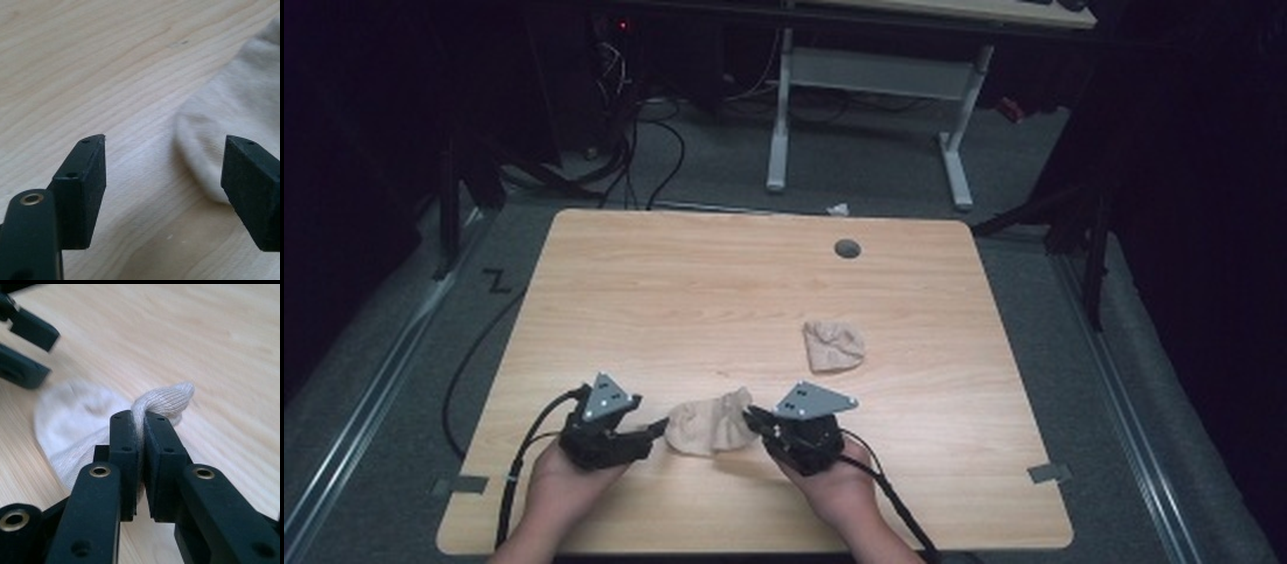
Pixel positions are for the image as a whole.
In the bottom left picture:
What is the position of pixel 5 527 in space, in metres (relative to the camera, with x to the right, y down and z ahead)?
(-0.030, 0.023, 0.053)

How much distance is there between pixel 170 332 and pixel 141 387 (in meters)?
0.101

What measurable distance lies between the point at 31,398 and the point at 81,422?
61mm

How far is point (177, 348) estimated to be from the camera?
0.278m

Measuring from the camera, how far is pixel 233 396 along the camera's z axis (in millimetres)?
231

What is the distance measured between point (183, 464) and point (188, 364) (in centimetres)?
20.0

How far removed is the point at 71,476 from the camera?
15.9 cm

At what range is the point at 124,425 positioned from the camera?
9.4 cm

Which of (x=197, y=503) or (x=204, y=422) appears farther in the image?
(x=204, y=422)

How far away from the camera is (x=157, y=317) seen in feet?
1.059

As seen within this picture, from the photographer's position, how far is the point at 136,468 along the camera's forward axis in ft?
0.259

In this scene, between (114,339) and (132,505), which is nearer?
(132,505)

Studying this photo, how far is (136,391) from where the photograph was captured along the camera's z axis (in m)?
0.233

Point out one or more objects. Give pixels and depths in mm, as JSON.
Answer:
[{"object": "sock", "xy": [63, 424], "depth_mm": 202}]

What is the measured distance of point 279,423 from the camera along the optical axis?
0.694 ft

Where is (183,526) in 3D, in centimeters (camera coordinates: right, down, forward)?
(1.3, 3.0, 7.6)

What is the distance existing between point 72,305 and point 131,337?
0.119 meters

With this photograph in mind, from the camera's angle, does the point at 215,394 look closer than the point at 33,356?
Yes
